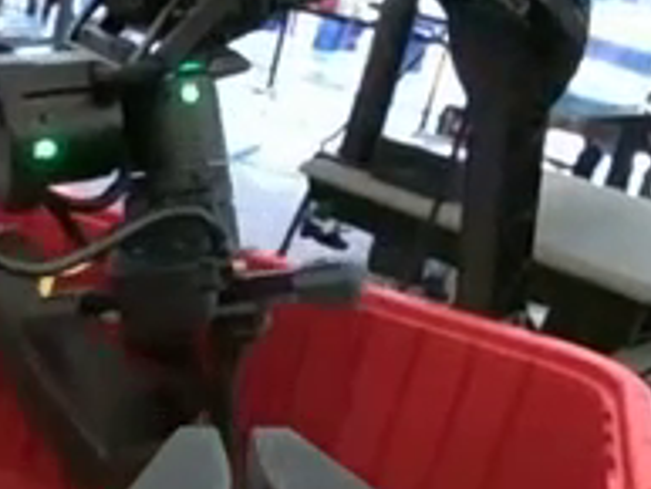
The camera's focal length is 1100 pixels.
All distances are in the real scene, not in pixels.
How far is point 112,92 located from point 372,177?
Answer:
Just about 0.834m.
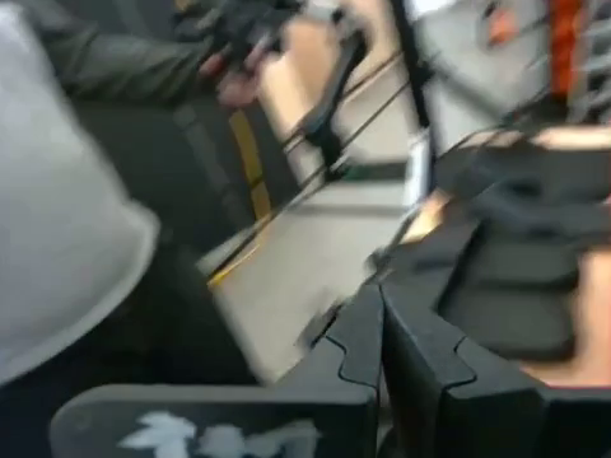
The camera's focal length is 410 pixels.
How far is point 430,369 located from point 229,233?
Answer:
Just about 2.669m.
